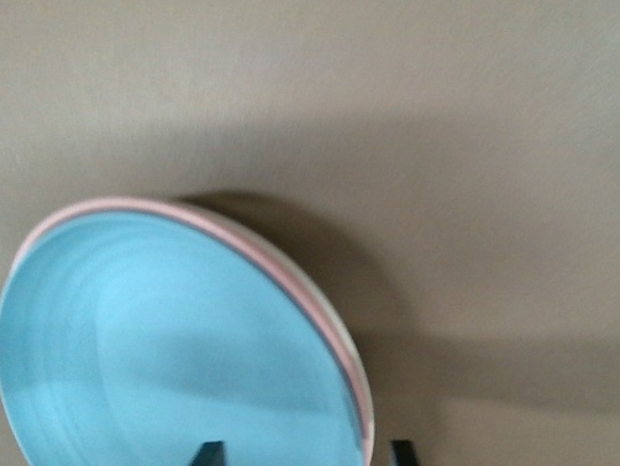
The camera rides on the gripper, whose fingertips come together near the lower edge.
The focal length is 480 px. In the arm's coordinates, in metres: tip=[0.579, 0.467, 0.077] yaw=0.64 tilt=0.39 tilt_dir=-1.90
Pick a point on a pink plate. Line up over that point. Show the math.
Pink plate: at (251, 244)
Spot straight below the gripper: (347, 393)
Gap right in the picture ≈ -0.035 m
Gap up in the picture ≈ 0.066 m
Picture right, in the arm's axes = (cos(yaw), sin(yaw)) = (cos(0.64), sin(0.64)) = (0.802, 0.597)
Picture up, in the arm's axes = (-sin(yaw), cos(yaw)) = (-0.597, 0.802)
Move = gap right × picture right + gap up × picture up = -0.035 × (0.802, 0.597) + 0.066 × (-0.597, 0.802) = (-0.067, 0.032) m
Target = tip + move = (0.579, 0.467) + (-0.067, 0.032) = (0.512, 0.499) m
Distance to move = √((-0.067)² + 0.032²) = 0.074 m
Lined up before moving (within 0.02 m)? 0.074 ≥ 0.02, so no
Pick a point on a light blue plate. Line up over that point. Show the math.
Light blue plate: at (164, 383)
Spot straight below the gripper: (347, 393)
Gap right in the picture ≈ -0.097 m
Gap up in the picture ≈ -0.014 m (measured parallel to the ground, though from here the point appears above the landing spot)
Picture right, in the arm's axes = (cos(yaw), sin(yaw)) = (cos(0.64), sin(0.64)) = (0.802, 0.597)
Picture up, in the arm's axes = (-sin(yaw), cos(yaw)) = (-0.597, 0.802)
Move = gap right × picture right + gap up × picture up = -0.097 × (0.802, 0.597) + (-0.014) × (-0.597, 0.802) = (-0.069, -0.069) m
Target = tip + move = (0.579, 0.467) + (-0.069, -0.069) = (0.510, 0.398) m
Distance to move = √((-0.069)² + (-0.069)²) = 0.098 m
Lined up before moving (within 0.02 m)? 0.098 ≥ 0.02, so no
